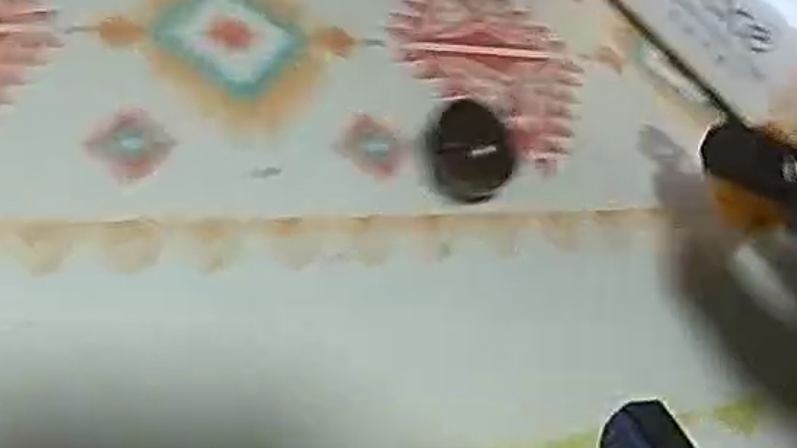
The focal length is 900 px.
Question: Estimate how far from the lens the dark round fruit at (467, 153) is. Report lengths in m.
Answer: Looks like 0.240 m.

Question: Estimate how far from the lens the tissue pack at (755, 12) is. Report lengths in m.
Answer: Looks like 0.292 m.

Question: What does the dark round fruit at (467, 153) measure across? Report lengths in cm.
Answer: About 2.8 cm, judging by the image.

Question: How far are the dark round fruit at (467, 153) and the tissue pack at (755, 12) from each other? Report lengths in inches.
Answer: It comes to 5.6 in.

